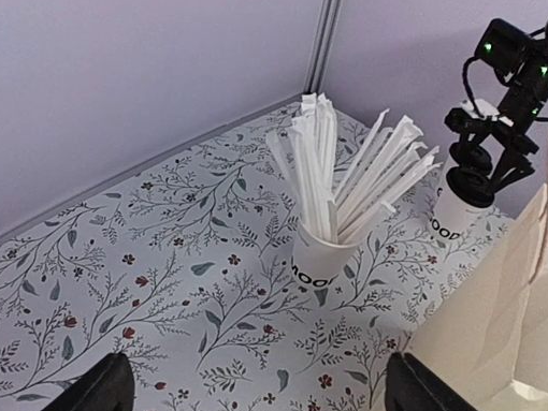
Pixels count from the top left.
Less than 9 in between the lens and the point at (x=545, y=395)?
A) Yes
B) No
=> A
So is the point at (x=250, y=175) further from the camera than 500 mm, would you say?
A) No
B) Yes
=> B
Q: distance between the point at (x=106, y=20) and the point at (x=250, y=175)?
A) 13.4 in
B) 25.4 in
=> A
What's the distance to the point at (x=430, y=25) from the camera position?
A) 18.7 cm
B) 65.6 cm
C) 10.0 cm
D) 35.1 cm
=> B
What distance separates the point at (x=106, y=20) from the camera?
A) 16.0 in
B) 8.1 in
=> A
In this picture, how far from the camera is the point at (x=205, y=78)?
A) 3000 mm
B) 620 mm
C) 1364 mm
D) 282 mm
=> B
